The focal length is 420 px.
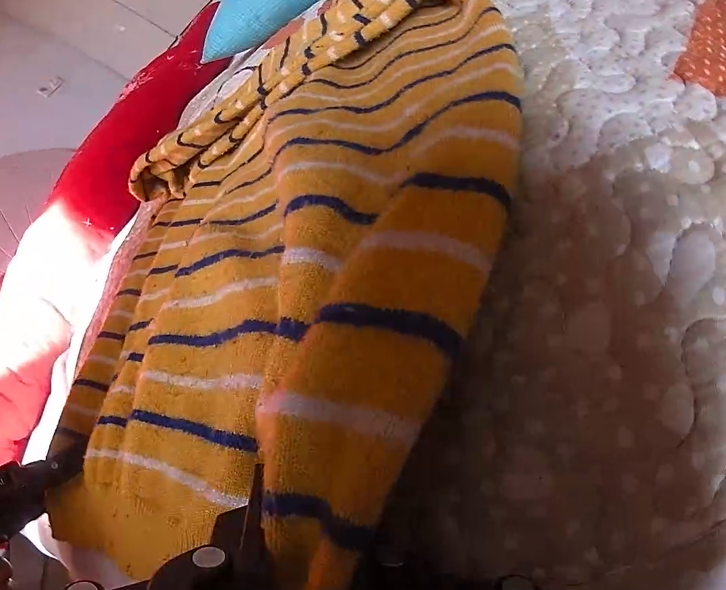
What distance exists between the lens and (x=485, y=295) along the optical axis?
105 millimetres

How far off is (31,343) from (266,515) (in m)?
0.640

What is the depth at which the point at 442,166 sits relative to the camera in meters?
0.108

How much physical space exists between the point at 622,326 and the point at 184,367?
0.150 m

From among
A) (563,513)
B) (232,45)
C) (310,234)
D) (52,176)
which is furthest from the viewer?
(52,176)

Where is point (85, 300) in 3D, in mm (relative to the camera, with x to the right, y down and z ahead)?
(-462, -7, 587)

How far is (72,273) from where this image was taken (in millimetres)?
561

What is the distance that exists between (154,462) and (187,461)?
2.5 centimetres

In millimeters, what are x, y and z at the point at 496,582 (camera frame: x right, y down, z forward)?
(29, 54, 64)

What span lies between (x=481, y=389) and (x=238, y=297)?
9.8 centimetres

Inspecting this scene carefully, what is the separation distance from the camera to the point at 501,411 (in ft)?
0.286

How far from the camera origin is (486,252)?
0.093m

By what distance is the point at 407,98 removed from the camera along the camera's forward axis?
6.18 inches

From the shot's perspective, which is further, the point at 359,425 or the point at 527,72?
the point at 527,72

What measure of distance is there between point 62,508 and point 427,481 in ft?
0.787

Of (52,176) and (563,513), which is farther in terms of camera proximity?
(52,176)

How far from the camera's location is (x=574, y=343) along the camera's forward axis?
0.083 meters

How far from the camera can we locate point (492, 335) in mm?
98

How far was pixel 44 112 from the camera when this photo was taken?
1.460m

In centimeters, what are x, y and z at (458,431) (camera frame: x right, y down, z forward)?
(2.3, 3.1, 9.2)

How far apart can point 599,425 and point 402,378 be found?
43 millimetres

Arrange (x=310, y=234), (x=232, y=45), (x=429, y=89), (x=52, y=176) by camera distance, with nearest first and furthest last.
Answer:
(x=310, y=234), (x=429, y=89), (x=232, y=45), (x=52, y=176)

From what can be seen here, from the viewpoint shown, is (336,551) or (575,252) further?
(575,252)
